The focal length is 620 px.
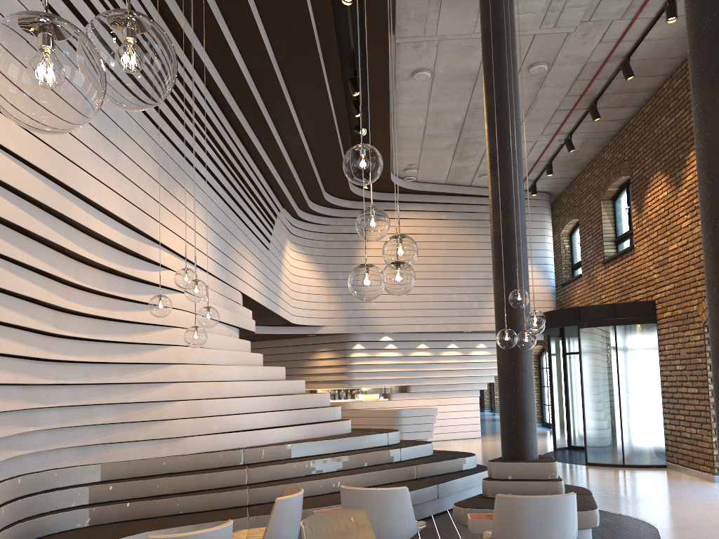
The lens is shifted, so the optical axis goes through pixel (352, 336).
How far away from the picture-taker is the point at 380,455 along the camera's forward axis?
7510mm

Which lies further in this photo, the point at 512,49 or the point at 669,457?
the point at 669,457

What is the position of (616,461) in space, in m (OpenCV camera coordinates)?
(4.44, 2.11, 10.42)

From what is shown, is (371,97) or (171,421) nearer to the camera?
(171,421)

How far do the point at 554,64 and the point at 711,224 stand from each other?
7962mm

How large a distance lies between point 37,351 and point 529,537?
3.63 m

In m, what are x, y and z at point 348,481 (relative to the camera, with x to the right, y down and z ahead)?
(-0.04, 1.60, 6.81)

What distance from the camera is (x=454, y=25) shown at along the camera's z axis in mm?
7797

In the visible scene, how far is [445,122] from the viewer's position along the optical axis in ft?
36.3

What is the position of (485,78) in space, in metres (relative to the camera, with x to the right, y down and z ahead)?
(1.46, -2.83, 6.79)

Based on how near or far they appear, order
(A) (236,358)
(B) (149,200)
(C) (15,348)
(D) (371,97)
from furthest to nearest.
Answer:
(D) (371,97) > (A) (236,358) > (B) (149,200) > (C) (15,348)

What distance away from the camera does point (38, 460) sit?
5.14m

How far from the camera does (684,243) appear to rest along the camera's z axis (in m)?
9.29

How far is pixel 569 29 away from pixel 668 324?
4.81m

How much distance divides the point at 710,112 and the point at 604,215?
1138cm

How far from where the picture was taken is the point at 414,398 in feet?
51.5

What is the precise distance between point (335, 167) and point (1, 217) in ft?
30.2

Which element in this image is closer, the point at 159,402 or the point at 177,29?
the point at 159,402

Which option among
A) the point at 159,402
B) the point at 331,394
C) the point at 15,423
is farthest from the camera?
the point at 331,394

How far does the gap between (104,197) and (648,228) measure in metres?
9.16

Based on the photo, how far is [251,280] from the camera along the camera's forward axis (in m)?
9.39

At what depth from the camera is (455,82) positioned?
31.4 feet

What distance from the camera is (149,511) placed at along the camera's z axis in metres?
5.66
